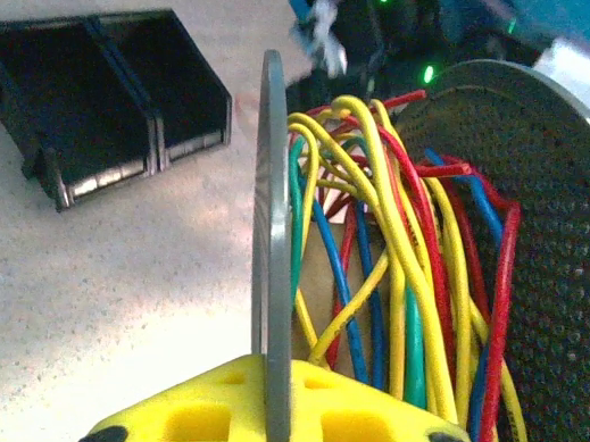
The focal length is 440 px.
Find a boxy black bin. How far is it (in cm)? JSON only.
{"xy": [105, 98], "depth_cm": 49.6}
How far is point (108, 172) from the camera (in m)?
0.474
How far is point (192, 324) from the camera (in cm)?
48.5
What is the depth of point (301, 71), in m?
0.807
